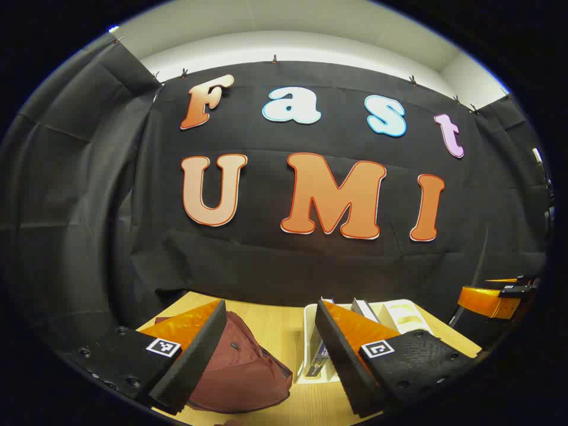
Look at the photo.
From this vantage point, how far off is the spot at column 353, row 347? (Unit: cm) Just the number.
6.6
Would you say the spot at column 287, row 172 lies more than 100 centimetres from where the camera is? (yes/no)
No
Estimate how far the spot at column 337, row 129 lies from the spot at column 286, row 247 in the physical scene. (Unit: cm) Just the number.
53.4
How far is the spot at column 353, row 347 from the spot at column 429, row 235? (Unit: cm) Just the number.
82.1
